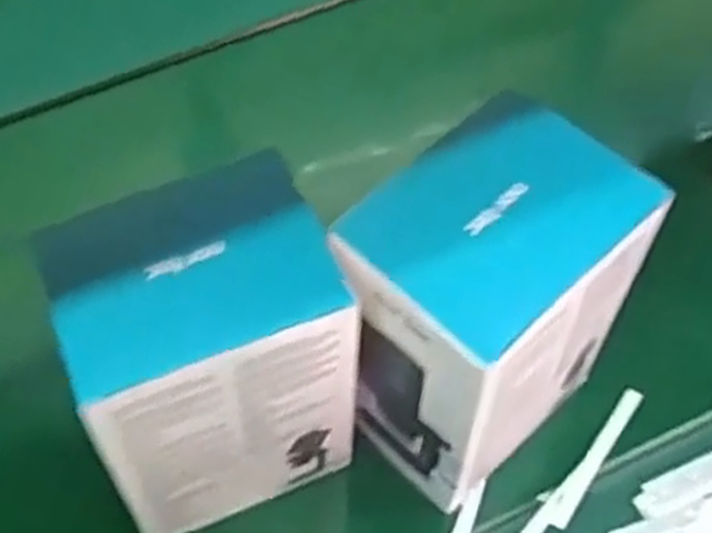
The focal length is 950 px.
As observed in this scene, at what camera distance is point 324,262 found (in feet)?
1.658

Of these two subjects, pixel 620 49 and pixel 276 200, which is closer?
pixel 276 200

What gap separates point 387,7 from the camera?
121.1 cm

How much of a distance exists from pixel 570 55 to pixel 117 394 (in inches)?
39.02

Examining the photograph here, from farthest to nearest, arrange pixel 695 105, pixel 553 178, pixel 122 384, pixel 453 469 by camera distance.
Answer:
pixel 695 105, pixel 453 469, pixel 553 178, pixel 122 384

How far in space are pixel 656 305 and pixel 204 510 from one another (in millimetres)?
548

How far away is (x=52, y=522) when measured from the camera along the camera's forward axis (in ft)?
2.439

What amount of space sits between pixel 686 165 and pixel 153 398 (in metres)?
0.643

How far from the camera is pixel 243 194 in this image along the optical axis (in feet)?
1.684

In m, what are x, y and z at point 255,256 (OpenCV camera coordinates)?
(-0.054, -0.005, 0.504)

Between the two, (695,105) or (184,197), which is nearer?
(184,197)

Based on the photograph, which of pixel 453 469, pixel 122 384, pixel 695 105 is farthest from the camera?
pixel 695 105

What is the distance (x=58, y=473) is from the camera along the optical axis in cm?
75.1

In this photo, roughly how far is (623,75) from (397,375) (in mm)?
964

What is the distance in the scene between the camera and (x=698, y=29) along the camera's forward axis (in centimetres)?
133.5

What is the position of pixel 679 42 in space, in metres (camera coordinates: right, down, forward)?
(0.444, -0.311, 1.347)

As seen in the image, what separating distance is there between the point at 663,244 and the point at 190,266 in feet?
2.034

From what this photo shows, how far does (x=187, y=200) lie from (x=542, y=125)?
20.1 cm

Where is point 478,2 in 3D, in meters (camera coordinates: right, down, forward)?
(0.157, -0.343, 1.238)

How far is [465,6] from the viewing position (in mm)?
1247

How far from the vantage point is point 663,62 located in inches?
53.46

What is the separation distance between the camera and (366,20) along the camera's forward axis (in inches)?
47.29

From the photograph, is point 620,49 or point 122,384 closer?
point 122,384
